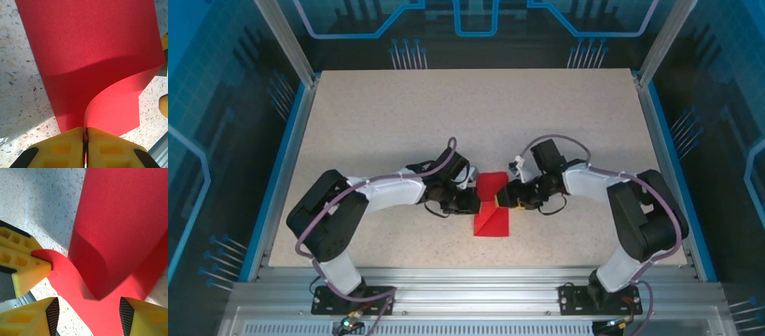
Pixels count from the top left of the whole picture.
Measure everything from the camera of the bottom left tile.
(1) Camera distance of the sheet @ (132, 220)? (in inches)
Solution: 3.8 inches
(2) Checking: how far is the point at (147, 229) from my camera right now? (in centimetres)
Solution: 9.0 centimetres
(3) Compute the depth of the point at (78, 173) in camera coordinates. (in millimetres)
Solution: 129 millimetres
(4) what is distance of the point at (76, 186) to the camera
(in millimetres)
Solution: 134 millimetres
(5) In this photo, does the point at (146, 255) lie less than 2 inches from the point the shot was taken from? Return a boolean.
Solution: False
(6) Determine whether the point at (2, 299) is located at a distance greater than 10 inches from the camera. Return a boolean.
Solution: False
